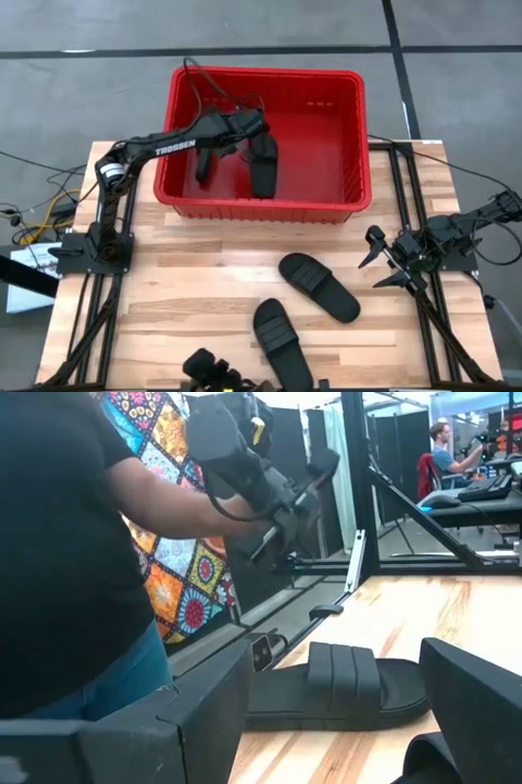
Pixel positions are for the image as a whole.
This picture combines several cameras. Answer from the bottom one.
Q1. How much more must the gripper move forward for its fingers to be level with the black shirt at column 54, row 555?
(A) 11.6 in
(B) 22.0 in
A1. (A)

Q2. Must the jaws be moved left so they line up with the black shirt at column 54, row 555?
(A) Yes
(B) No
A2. (A)

